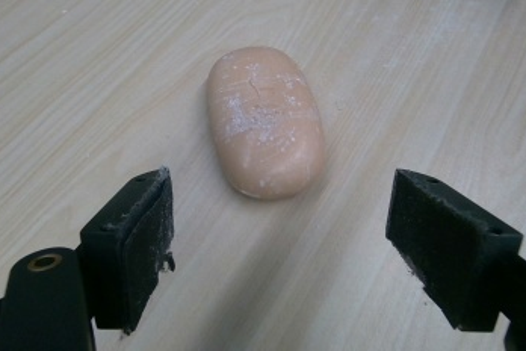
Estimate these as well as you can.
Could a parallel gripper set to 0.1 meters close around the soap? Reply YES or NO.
YES.
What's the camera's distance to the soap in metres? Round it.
0.16
